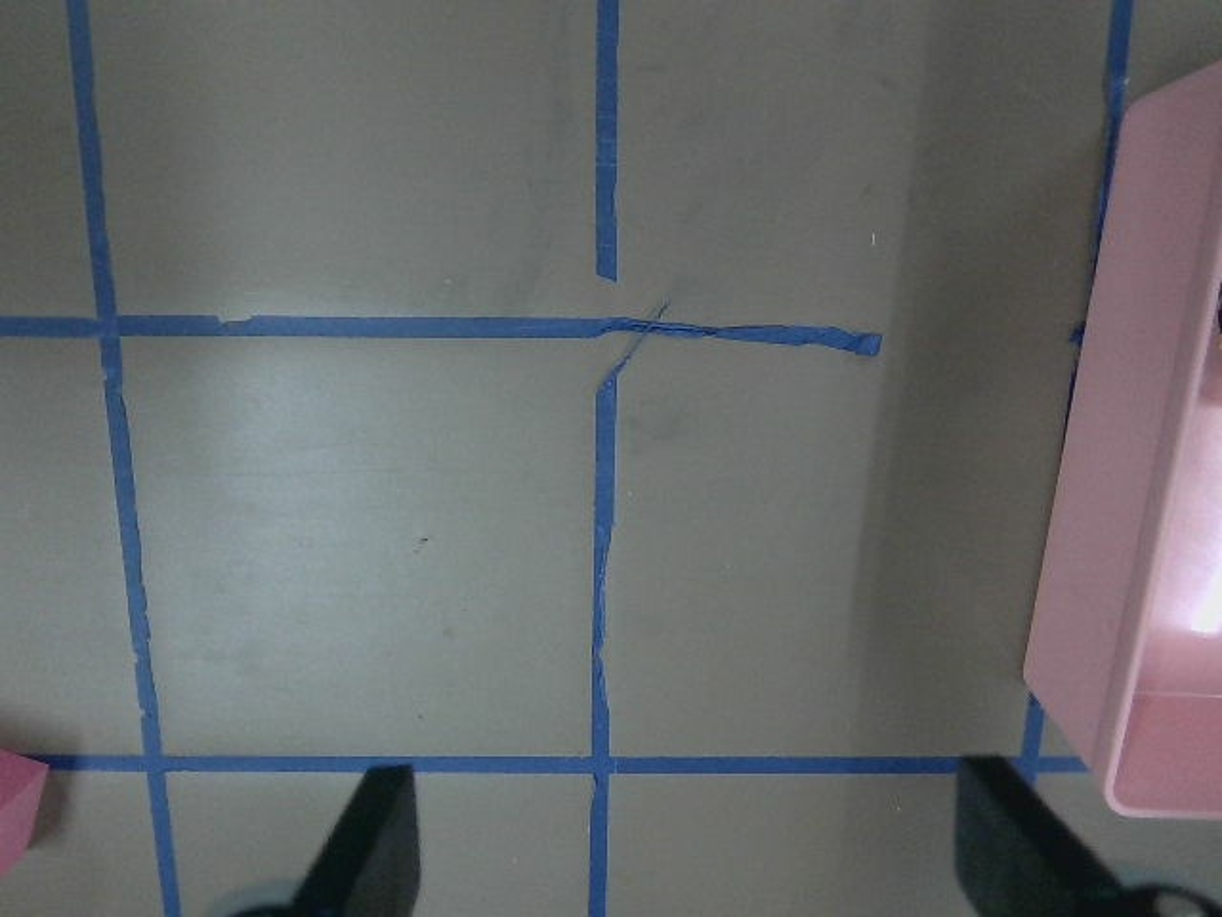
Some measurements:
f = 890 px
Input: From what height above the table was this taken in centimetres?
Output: 43.7 cm
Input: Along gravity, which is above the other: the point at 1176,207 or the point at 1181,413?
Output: the point at 1181,413
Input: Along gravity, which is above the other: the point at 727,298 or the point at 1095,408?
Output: the point at 1095,408
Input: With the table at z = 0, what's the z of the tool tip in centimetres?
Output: 29.2 cm
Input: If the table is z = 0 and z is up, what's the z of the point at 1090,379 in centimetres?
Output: 1.7 cm
